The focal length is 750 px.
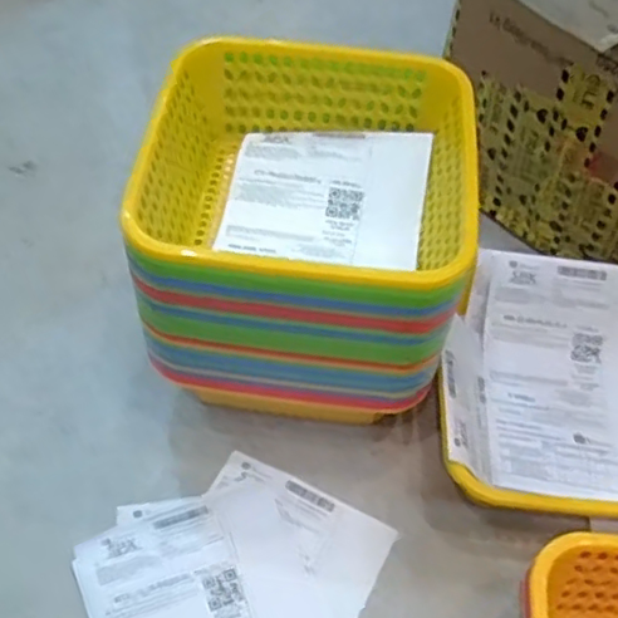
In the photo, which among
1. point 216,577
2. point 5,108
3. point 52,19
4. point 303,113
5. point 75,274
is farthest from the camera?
point 52,19

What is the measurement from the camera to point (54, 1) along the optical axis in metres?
1.011

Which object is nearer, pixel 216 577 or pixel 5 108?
pixel 216 577

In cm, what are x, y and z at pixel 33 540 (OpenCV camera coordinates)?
(-21.3, 17.9, 56.9)

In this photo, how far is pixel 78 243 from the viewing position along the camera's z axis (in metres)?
0.743

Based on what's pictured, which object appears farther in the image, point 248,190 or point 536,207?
point 536,207

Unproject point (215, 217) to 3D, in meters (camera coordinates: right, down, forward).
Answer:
(-0.072, -0.070, 0.576)

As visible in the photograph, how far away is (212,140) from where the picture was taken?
2.012 feet

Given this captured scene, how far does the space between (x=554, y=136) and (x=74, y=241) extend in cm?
46.3

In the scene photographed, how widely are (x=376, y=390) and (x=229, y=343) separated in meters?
0.110

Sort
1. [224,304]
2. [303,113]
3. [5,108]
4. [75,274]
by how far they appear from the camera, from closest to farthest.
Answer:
[224,304] < [303,113] < [75,274] < [5,108]

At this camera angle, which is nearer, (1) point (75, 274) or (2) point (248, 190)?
(2) point (248, 190)

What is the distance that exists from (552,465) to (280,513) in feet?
0.712

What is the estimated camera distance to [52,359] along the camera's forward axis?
669 mm

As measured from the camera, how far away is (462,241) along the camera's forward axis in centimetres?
47.4

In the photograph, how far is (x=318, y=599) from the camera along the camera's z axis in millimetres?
547

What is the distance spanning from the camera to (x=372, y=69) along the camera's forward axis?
1.925ft

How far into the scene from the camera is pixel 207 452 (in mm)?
621

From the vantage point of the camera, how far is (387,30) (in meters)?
0.965

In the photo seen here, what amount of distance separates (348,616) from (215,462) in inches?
6.33

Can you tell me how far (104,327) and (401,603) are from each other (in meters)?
0.353

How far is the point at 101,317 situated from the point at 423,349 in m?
0.328

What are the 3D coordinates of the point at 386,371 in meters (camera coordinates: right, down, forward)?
(0.054, 0.043, 0.521)
